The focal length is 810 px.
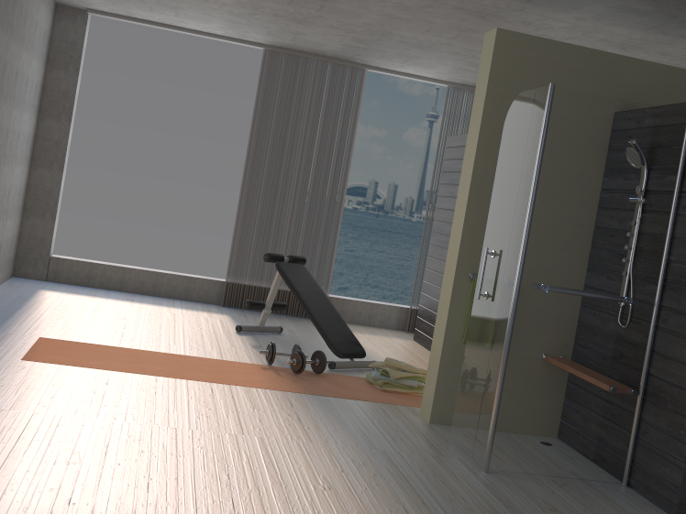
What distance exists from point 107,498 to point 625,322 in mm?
2807

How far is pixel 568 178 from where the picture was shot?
4.29 m

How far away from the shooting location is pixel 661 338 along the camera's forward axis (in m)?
4.43

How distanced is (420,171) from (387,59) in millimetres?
30417

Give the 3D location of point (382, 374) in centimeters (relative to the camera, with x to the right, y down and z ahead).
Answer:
(29, 84, 587)

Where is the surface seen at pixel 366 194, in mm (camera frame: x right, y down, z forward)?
(1122, -3003, 38993)

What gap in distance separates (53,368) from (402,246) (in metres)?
33.9

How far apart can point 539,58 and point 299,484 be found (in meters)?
3.03

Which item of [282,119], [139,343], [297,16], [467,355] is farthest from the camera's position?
[282,119]

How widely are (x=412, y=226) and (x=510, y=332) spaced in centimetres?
3416

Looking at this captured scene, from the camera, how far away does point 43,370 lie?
15.9 feet

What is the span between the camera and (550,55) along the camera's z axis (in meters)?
5.10

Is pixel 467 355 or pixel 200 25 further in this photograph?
pixel 200 25

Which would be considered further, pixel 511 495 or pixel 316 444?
pixel 316 444

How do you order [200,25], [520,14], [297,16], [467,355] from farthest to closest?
[200,25]
[297,16]
[520,14]
[467,355]

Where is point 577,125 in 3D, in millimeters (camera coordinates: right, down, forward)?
(1233, -691, 4272)

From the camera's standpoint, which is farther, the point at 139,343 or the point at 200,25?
the point at 200,25

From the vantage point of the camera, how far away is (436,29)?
642 centimetres

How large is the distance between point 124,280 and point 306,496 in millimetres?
5294

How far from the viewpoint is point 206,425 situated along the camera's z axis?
4324 mm

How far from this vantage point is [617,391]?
14.7ft

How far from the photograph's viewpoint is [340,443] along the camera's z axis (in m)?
4.41

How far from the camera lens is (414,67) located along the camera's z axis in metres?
8.21
